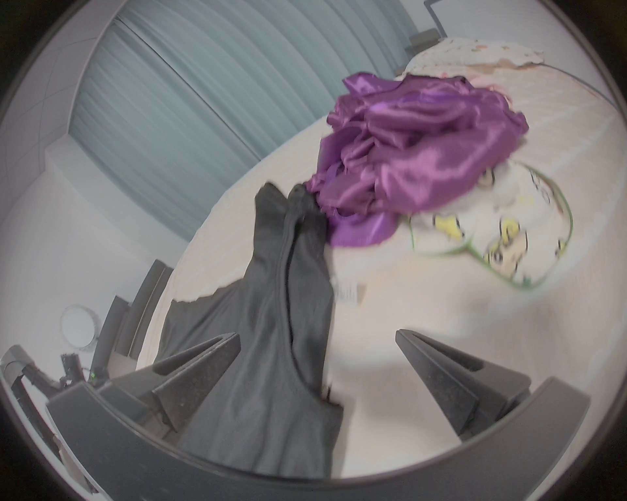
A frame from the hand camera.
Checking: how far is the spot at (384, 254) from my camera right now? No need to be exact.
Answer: 14 centimetres
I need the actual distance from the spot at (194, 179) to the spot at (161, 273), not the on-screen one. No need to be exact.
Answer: 122 centimetres
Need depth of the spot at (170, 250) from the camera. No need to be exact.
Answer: 183 centimetres
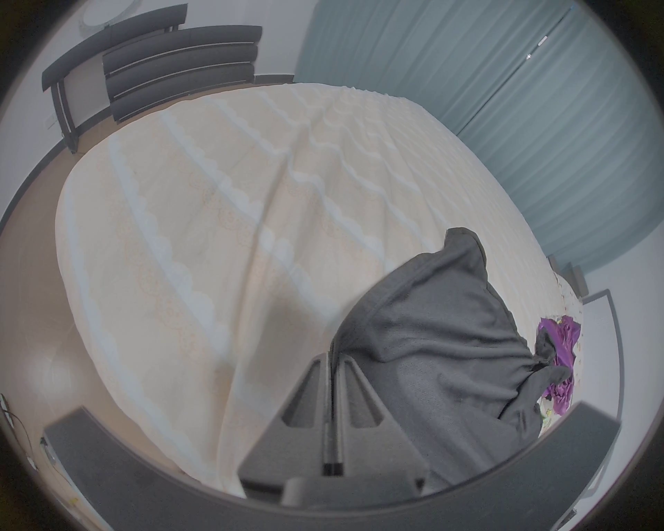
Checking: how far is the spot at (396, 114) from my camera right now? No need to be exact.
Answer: 43 centimetres
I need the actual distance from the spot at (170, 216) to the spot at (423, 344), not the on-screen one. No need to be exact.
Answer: 23 centimetres
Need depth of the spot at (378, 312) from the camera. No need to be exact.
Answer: 13 centimetres
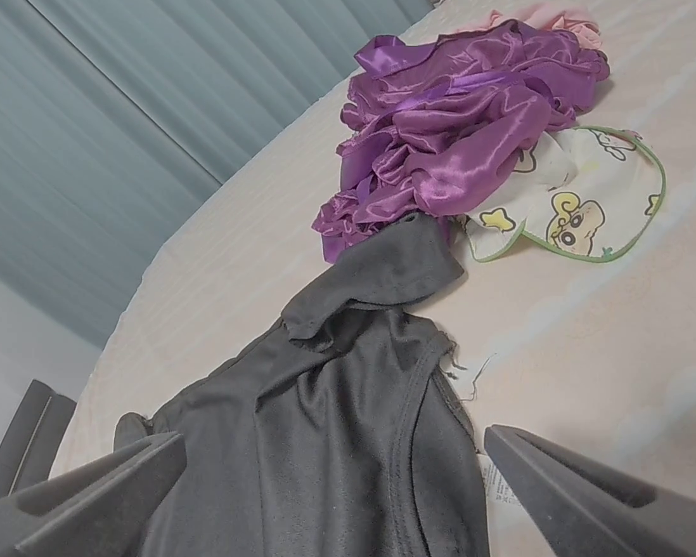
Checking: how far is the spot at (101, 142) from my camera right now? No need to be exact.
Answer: 128 centimetres
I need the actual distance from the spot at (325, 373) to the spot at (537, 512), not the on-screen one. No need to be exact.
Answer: 17 centimetres
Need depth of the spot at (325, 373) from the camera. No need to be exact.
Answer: 22 centimetres
